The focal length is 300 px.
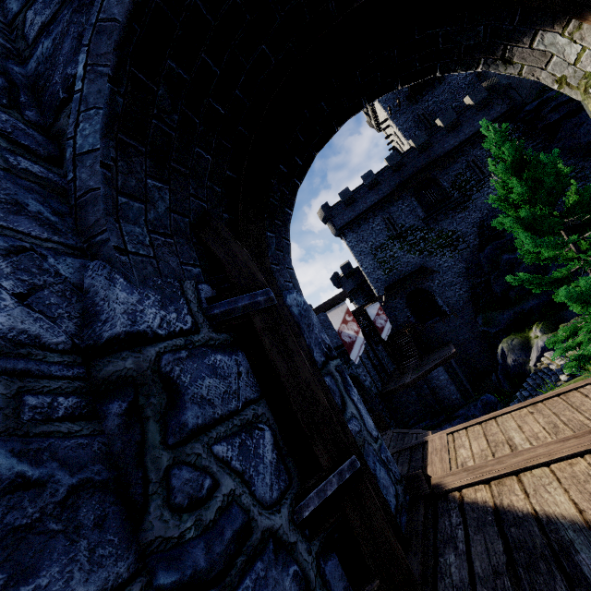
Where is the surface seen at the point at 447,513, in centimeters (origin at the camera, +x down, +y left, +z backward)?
(172, -119, -232)

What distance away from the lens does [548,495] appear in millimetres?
2006

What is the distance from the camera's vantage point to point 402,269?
31.6 m

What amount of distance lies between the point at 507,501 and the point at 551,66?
3281 mm

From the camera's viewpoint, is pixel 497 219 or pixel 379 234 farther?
pixel 379 234

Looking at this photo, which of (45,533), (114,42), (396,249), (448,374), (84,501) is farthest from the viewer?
(396,249)

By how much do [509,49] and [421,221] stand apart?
1232 inches

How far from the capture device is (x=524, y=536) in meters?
1.81

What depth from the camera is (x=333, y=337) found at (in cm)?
1923

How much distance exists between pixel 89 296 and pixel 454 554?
2680 mm

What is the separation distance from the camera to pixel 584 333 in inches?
297

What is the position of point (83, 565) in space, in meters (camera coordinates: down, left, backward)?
(0.86, 0.68, -0.95)

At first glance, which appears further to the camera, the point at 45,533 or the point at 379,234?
the point at 379,234

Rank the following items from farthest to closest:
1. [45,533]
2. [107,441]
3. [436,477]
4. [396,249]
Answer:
[396,249]
[436,477]
[107,441]
[45,533]

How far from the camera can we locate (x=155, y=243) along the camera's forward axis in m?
1.67

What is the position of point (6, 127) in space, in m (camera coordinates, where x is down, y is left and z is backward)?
(-0.88, 1.51, -1.54)

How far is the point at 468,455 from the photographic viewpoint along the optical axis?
4.02 meters

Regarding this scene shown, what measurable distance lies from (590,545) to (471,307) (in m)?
31.3

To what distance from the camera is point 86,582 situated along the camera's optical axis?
0.93 metres

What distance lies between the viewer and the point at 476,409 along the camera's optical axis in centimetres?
1877

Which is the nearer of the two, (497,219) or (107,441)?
(107,441)

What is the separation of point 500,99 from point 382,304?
870 inches

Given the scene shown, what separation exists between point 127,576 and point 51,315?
102 centimetres
